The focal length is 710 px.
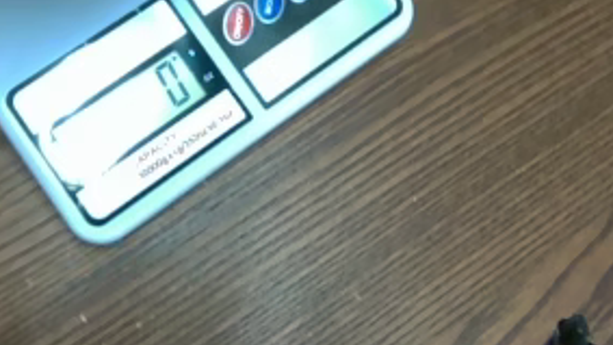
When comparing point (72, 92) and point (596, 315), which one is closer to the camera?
point (72, 92)

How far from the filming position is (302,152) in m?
0.27

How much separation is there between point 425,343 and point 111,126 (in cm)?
13.6

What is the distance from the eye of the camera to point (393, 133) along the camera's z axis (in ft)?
0.91

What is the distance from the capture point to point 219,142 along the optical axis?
24.6 centimetres

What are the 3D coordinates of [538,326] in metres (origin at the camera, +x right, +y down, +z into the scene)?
(0.083, 0.056, 0.276)

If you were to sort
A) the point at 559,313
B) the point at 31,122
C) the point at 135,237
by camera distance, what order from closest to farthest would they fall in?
1. the point at 31,122
2. the point at 135,237
3. the point at 559,313

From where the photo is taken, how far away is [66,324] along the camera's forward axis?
0.24 metres

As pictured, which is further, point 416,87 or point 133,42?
point 416,87

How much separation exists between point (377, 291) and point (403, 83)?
80 mm

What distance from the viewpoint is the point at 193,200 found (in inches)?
10.09

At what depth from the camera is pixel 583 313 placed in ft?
0.92

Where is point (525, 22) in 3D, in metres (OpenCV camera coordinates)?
(0.087, -0.061, 0.296)

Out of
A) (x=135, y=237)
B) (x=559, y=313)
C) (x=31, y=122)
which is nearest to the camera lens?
(x=31, y=122)

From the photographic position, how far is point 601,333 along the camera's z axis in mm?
281

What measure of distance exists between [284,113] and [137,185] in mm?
58

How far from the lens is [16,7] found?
231 mm

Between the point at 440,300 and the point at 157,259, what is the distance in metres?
0.10

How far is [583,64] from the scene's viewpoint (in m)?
0.30

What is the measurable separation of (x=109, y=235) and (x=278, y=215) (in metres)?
0.06

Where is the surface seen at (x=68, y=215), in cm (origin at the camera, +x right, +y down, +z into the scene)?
(-8.0, 1.5, 23.0)

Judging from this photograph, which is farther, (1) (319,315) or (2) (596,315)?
(2) (596,315)
